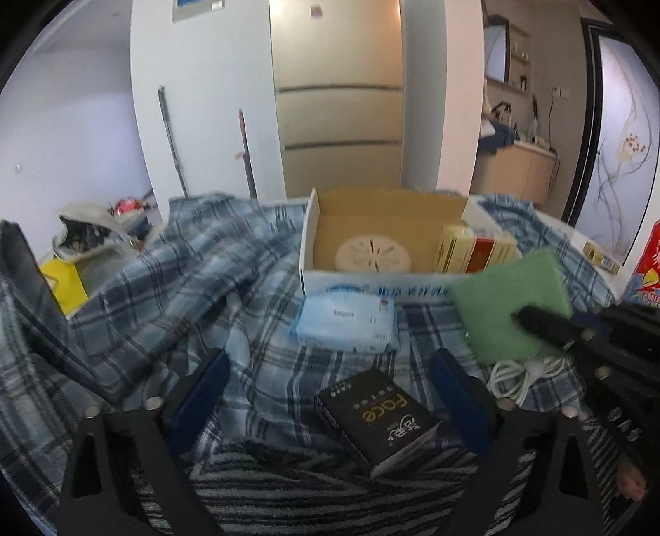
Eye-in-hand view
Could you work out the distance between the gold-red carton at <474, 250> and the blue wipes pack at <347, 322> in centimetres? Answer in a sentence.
It's about 15.3cm.

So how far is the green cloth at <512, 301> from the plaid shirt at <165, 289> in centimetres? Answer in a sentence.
I get 31.4cm.

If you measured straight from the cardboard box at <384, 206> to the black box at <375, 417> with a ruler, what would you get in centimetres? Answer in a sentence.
They're about 29.6cm apart.

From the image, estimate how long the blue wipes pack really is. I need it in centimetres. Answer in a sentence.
My estimate is 7.1cm.

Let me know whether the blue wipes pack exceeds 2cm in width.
yes

